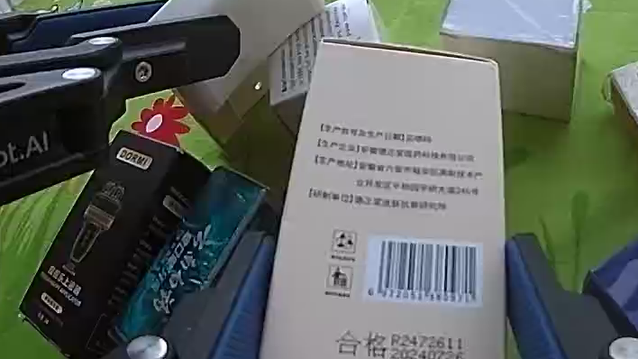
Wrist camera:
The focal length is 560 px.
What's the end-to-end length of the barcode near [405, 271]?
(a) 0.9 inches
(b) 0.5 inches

a

